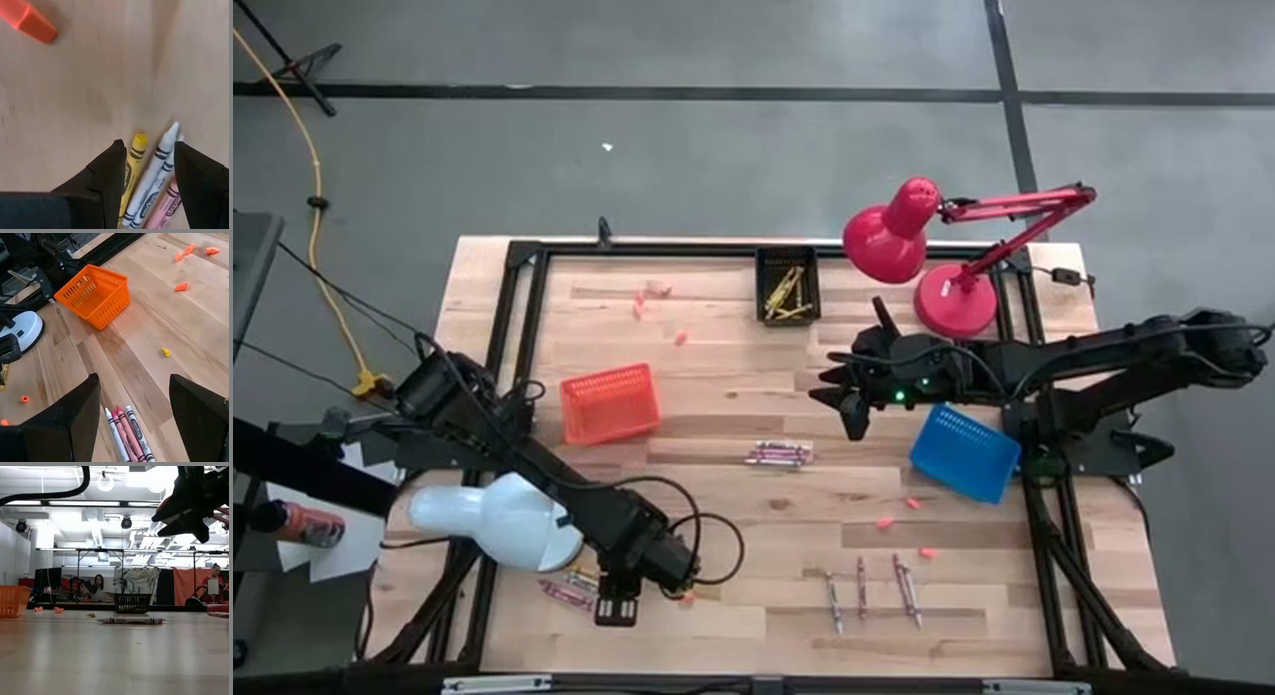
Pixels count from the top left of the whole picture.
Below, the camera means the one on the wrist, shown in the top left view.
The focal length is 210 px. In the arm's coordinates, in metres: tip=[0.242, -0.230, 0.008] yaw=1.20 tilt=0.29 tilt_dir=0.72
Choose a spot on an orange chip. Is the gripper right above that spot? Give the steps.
Orange chip: at (22, 18)
Spot straight below the gripper: (140, 131)
Offset right in the picture: about -0.051 m
Offset up in the picture: about 0.064 m
Picture right, in the arm's axes = (cos(yaw), sin(yaw)) = (cos(1.20), sin(1.20)) = (0.362, 0.932)
Picture up, in the arm's axes = (-sin(yaw), cos(yaw)) = (-0.932, 0.362)
Move = offset right * picture right + offset up * picture up = -0.051 * (0.362, 0.932) + 0.064 * (-0.932, 0.362) = (-0.078, -0.024) m
Target = tip + move = (0.242, -0.230) + (-0.078, -0.024) = (0.164, -0.254) m
Distance to move = sqrt((-0.078)^2 + (-0.024)^2) = 0.082 m
Lined up (within 0.02 m)? 0.082 >= 0.02, so no
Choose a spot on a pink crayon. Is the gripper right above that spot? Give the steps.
Pink crayon: at (165, 208)
Spot straight below the gripper: (140, 131)
Offset right in the picture: about 0.023 m
Offset up in the picture: about -0.080 m
Picture right, in the arm's axes = (cos(yaw), sin(yaw)) = (cos(1.20), sin(1.20)) = (0.362, 0.932)
Picture up, in the arm's axes = (-sin(yaw), cos(yaw)) = (-0.932, 0.362)
Move = offset right * picture right + offset up * picture up = 0.023 * (0.362, 0.932) + (-0.080) * (-0.932, 0.362) = (0.083, -0.008) m
Target = tip + move = (0.242, -0.230) + (0.083, -0.008) = (0.325, -0.238) m
Distance to move = sqrt(0.083^2 + (-0.008)^2) = 0.083 m
Lined up (within 0.02 m)? 0.083 >= 0.02, so no
